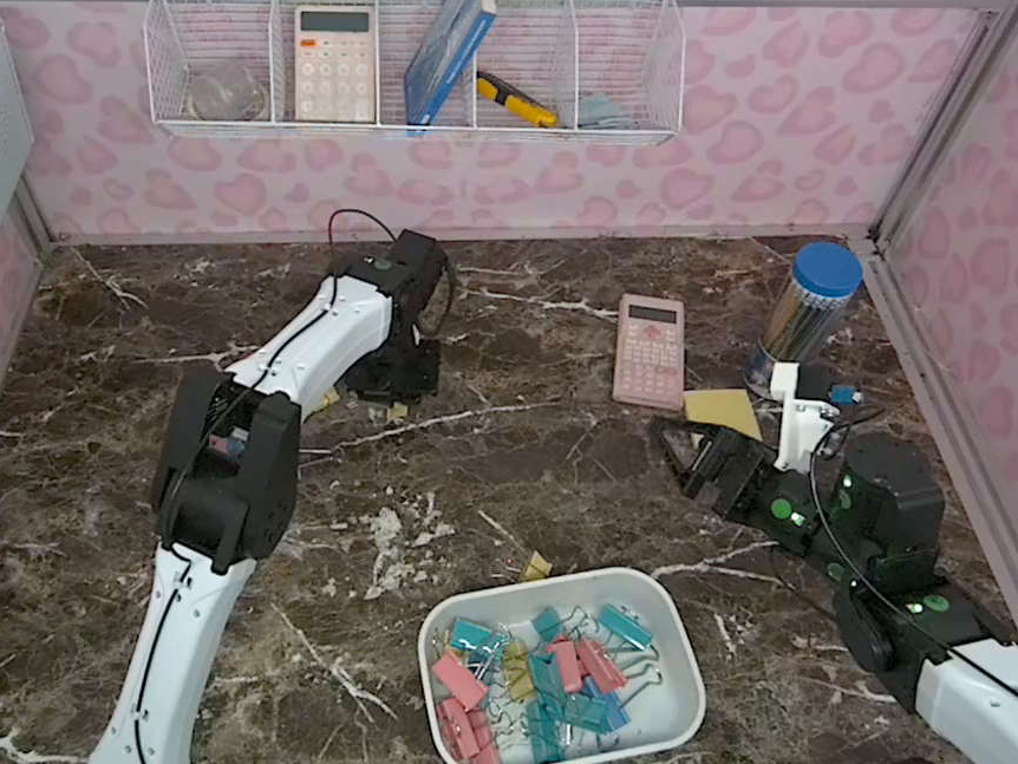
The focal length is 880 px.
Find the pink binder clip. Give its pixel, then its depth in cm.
(467, 724), 80.4 cm
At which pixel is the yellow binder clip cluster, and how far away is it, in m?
(517, 671), 0.845 m
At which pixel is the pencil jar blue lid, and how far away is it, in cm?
(819, 268), 92.3 cm
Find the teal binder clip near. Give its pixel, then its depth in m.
(471, 639), 0.851 m
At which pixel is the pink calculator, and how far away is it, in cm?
(647, 327), 111.2 cm
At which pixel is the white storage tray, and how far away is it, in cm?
(640, 591), 85.2 cm
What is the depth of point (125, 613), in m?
0.900
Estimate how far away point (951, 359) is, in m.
1.148
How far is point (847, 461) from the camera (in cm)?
62.7
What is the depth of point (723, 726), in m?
0.826
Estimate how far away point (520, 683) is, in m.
0.832
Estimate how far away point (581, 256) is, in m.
1.214
